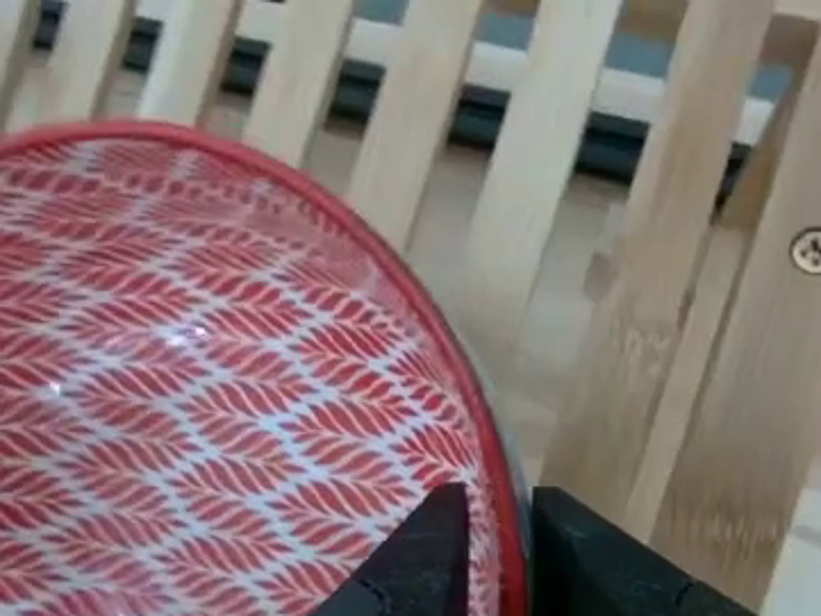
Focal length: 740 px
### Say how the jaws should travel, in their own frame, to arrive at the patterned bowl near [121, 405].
71 mm left, 3 mm up and 35 mm forward, gripper frame.

